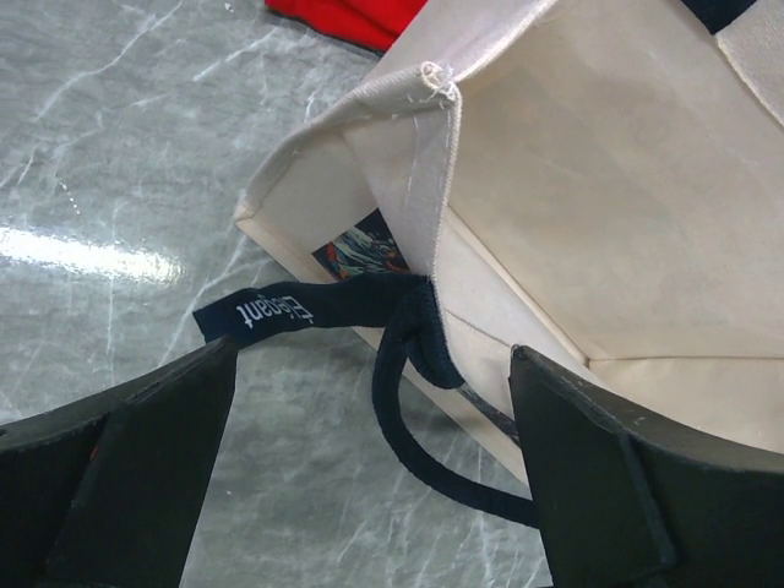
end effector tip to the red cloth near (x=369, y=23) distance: 326 millimeters.
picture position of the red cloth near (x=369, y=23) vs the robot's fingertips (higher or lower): Higher.
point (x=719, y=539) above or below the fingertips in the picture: Below.
